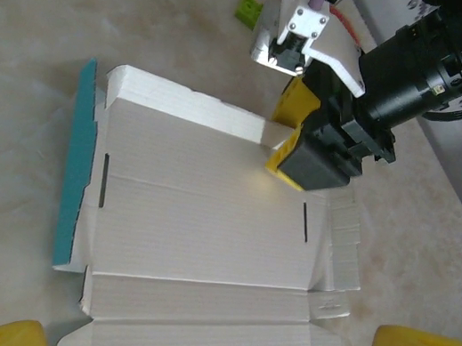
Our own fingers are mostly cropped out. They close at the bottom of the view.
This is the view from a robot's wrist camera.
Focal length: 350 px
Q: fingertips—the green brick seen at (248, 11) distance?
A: around 0.38m
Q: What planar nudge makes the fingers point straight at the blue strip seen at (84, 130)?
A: 0.08m left; 0.02m up
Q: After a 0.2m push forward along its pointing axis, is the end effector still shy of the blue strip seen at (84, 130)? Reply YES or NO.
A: NO
